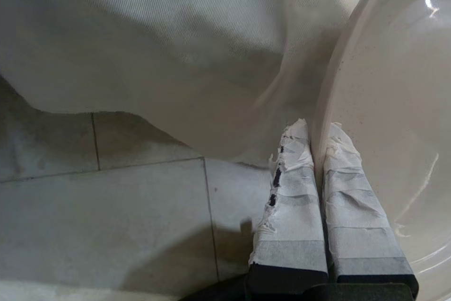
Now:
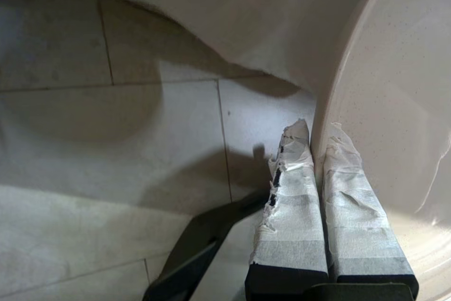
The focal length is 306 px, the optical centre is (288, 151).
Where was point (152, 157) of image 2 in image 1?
[137, 238]
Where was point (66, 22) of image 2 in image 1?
[56, 113]
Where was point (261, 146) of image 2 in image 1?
[248, 220]
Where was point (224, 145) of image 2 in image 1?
[211, 222]
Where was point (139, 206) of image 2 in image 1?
[121, 290]
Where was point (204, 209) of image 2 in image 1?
[190, 289]
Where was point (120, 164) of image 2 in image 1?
[103, 248]
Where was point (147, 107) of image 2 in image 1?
[132, 189]
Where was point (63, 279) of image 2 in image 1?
out of view
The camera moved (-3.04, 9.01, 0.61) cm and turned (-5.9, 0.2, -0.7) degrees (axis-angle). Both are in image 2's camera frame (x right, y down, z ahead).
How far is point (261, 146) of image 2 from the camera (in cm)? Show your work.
Match in image 1: (248, 220)
Lens distortion: small
Corrected for the turn = (248, 220) rotated by (5.9, -0.2, 0.7) degrees = (247, 187)
Parallax in y = 187 − 146 = 41 px
Pixels from centre = 187 − 151 = 36 px
Depth = (focal length × move down − pixels from centre × move ahead) ÷ parallax = (306 × 9.01 − 36 × 0.61) ÷ 41 = (2757.06 − 21.96) ÷ 41 = 2735.1 ÷ 41 = 66.7 cm
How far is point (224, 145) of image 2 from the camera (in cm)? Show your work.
Match in image 1: (211, 222)
Lens distortion: small
Corrected for the turn = (211, 222) rotated by (5.9, -0.2, 0.7) degrees = (211, 189)
Parallax in y = 189 − 145 = 44 px
Pixels from centre = 189 − 151 = 38 px
Depth = (focal length × move down − pixels from centre × move ahead) ÷ parallax = (306 × 9.01 − 38 × 0.61) ÷ 44 = (2757.06 − 23.18) ÷ 44 = 2733.88 ÷ 44 = 62.1 cm
